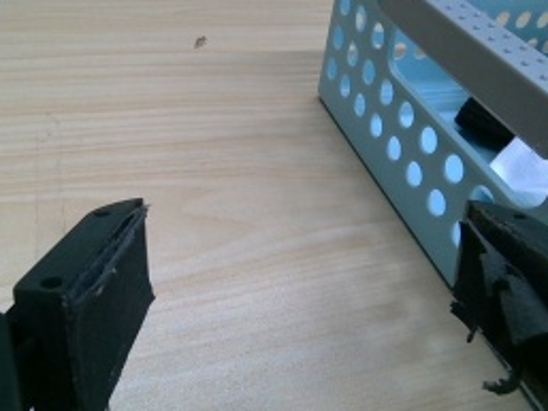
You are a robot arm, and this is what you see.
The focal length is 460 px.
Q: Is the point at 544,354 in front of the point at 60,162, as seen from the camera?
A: yes
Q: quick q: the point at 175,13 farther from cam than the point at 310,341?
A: yes
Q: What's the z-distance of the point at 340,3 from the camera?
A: 198 mm
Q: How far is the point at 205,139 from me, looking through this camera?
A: 208 mm
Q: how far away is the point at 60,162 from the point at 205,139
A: 61 mm
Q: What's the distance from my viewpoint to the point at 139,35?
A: 269 mm
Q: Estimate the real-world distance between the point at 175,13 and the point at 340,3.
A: 139 mm
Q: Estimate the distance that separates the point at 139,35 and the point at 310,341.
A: 210 mm
